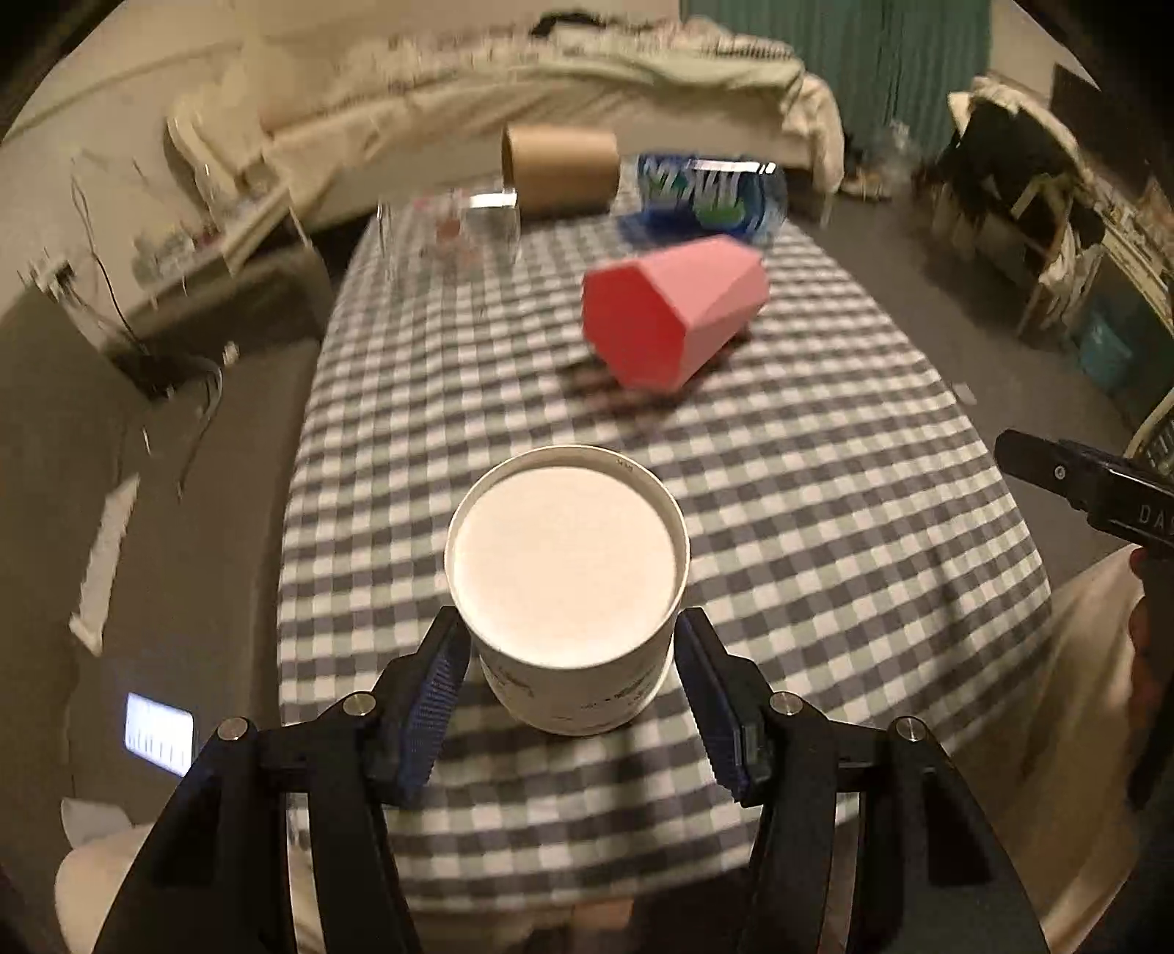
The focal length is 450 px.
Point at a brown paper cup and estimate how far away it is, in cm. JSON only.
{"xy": [564, 170], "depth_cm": 28.2}
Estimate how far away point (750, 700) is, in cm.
7.6
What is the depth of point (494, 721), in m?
0.147
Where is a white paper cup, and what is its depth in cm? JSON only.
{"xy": [569, 544], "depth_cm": 10.3}
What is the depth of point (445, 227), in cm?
25.2
